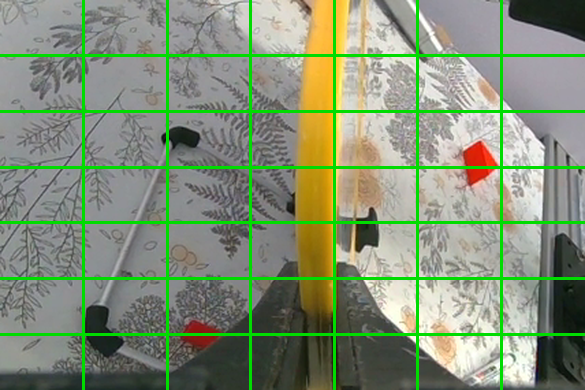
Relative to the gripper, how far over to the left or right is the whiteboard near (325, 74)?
0.2cm to the right
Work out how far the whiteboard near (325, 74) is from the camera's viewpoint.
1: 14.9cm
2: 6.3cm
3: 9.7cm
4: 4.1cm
3
